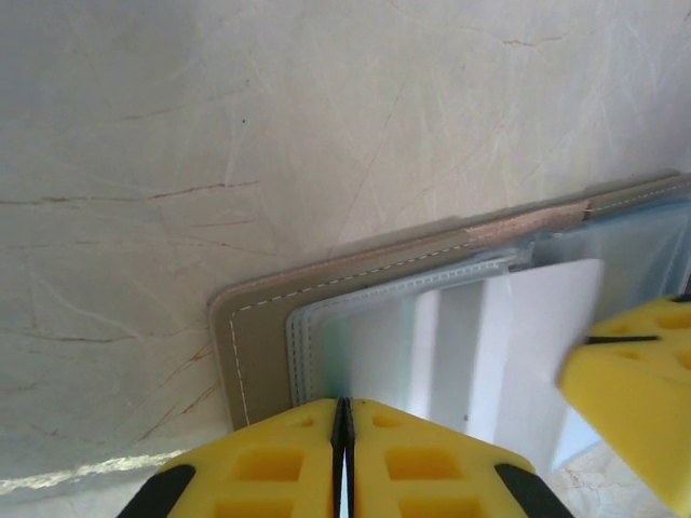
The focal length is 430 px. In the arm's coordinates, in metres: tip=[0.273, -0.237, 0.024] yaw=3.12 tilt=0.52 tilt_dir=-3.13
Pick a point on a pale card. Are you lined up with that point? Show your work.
Pale card: at (540, 345)
Where the gripper would land: (324, 396)
Gap right in the picture ≈ 0.062 m
Gap up in the picture ≈ -0.001 m
Picture right, in the arm's axes = (cos(yaw), sin(yaw)) = (cos(3.12), sin(3.12)) = (-1.000, 0.022)
Picture up, in the arm's axes = (-sin(yaw), cos(yaw)) = (-0.022, -1.000)
Move = gap right * picture right + gap up * picture up = 0.062 * (-1.000, 0.022) + (-0.001) * (-0.022, -1.000) = (-0.062, 0.002) m
New position = tip + move = (0.273, -0.237) + (-0.062, 0.002) = (0.211, -0.235) m
Distance to move = sqrt((-0.062)^2 + 0.002^2) = 0.062 m
Lined up (within 0.02 m)? 0.062 >= 0.02, so no
